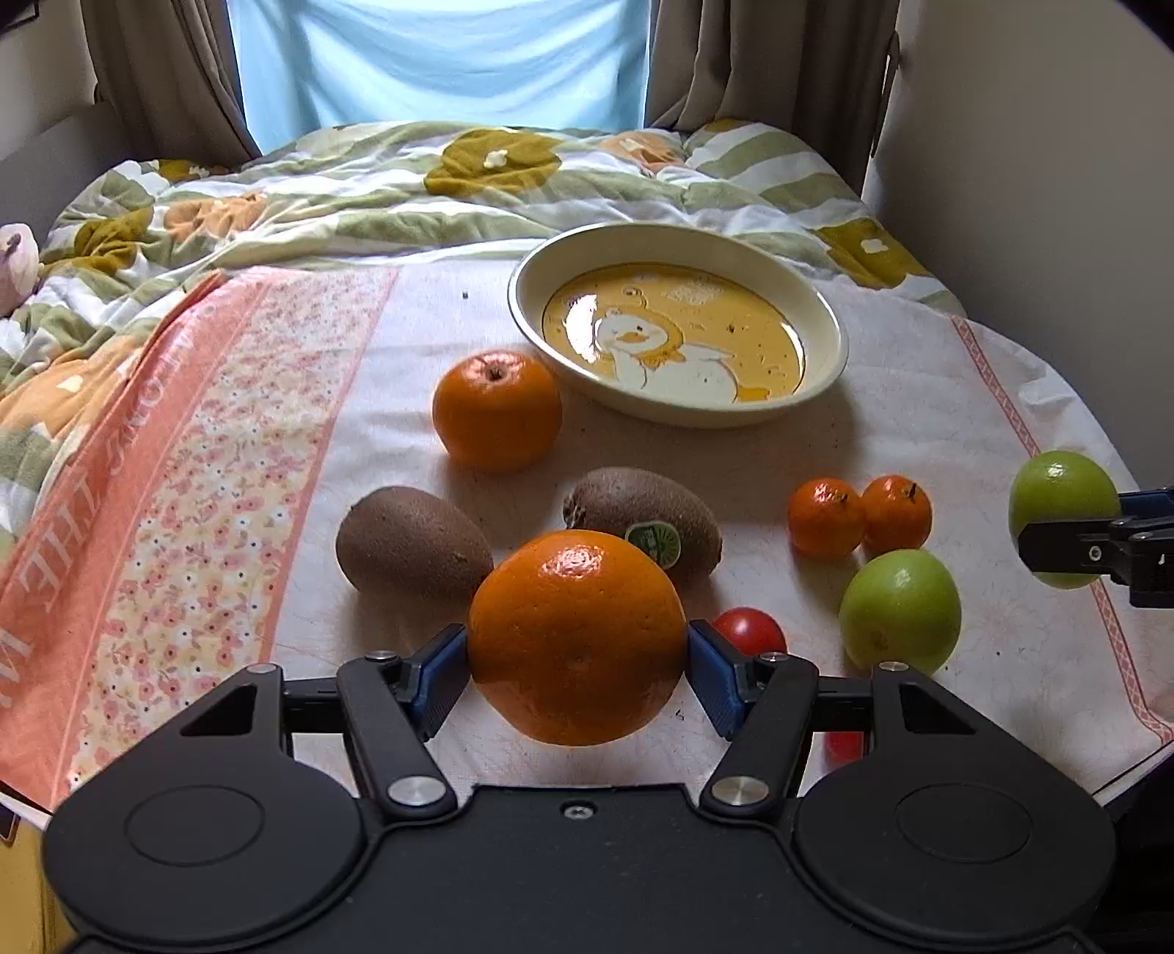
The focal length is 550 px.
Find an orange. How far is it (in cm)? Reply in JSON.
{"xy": [577, 627], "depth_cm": 12.5}
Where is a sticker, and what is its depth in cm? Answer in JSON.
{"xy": [658, 538], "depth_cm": 19.4}
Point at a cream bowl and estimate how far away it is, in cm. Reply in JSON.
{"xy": [572, 253], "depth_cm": 34.0}
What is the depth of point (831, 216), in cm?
86.1
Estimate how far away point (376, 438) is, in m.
0.267
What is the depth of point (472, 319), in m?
0.330
